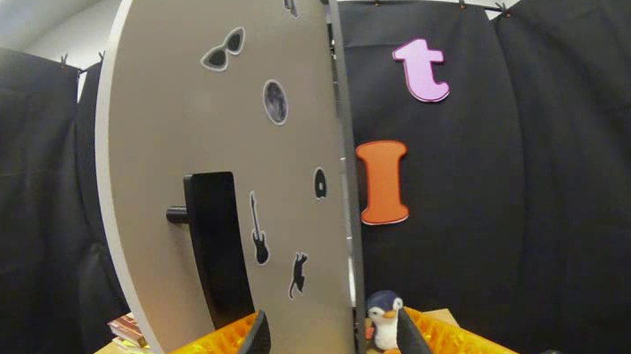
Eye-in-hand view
Question: What's the z-distance of the surface at column 153, row 318 from the camera?
Answer: 4.1 inches

Question: Depth estimate for the surface at column 372, row 49, please.
Answer: 32.1 inches

Question: Could you estimate how far the surface at column 166, row 253 is from the camera?
Answer: 4.7 inches

Question: Estimate how far from the lens the surface at column 167, row 263 is.
Answer: 4.7 inches

Question: What's the distance to the surface at column 450, row 75 from the camera position?
Answer: 30.3 inches

